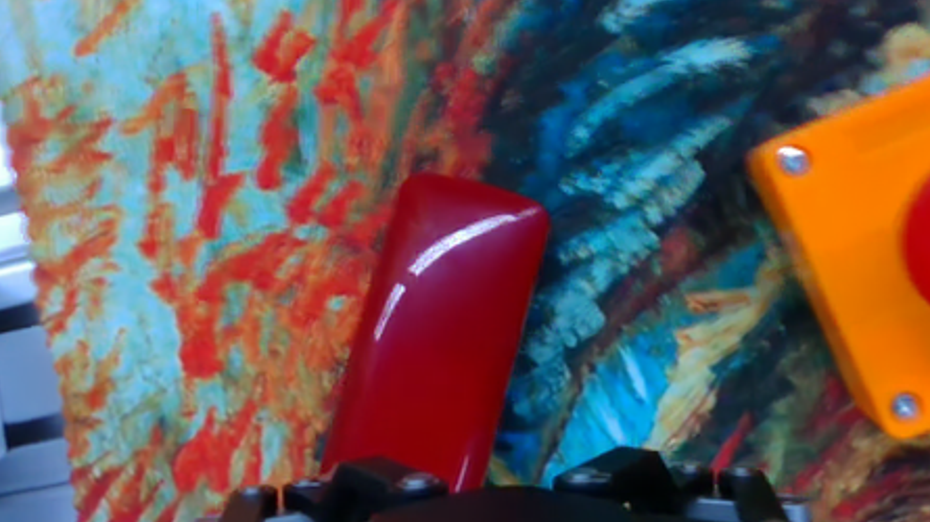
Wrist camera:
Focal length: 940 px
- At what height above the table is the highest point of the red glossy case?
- 3.5cm
